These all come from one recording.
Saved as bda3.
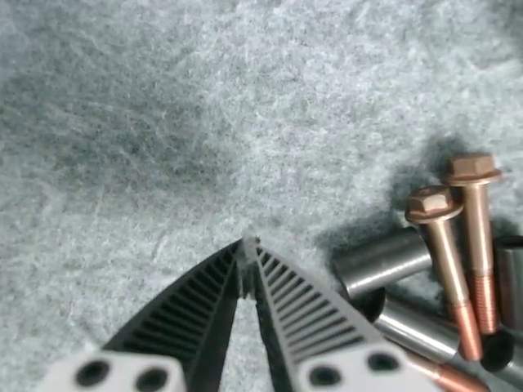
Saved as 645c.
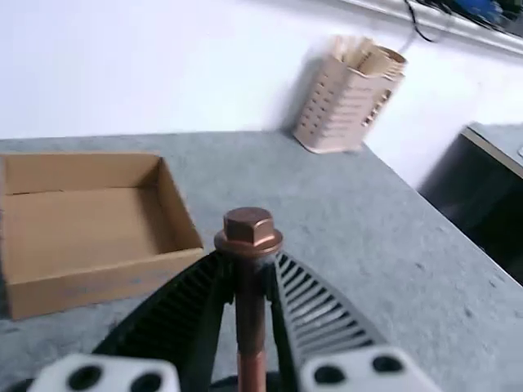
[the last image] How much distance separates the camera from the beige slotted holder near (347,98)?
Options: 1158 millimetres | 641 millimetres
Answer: 641 millimetres
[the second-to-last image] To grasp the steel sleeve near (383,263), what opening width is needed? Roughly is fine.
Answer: 17 millimetres
